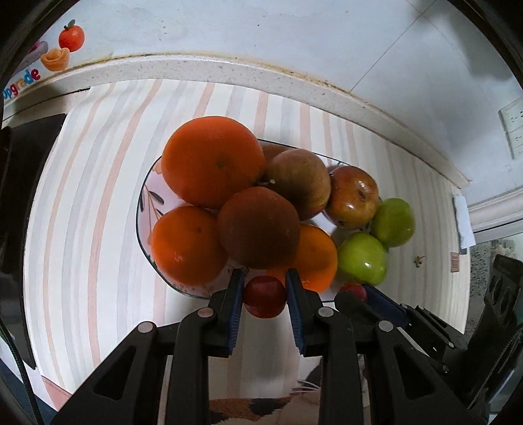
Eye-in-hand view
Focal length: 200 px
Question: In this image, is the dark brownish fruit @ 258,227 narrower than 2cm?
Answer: Nope

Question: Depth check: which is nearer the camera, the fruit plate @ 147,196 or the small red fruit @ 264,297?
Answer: The small red fruit

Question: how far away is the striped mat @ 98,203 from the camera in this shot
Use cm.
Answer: 16.2cm

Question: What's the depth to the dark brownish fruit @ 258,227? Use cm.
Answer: 11.2cm

